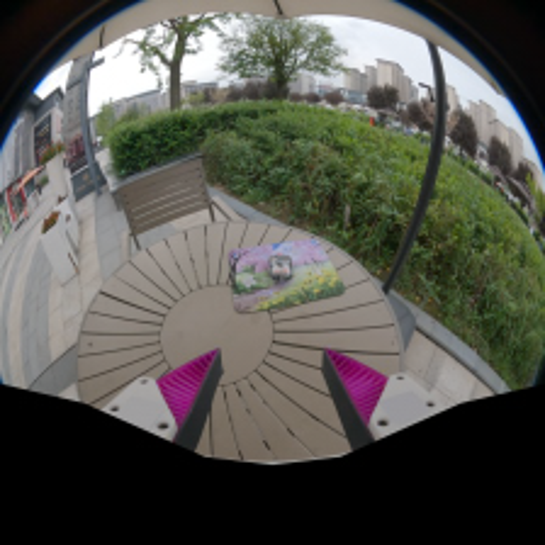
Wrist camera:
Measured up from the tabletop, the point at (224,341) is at 0.0 centimetres.
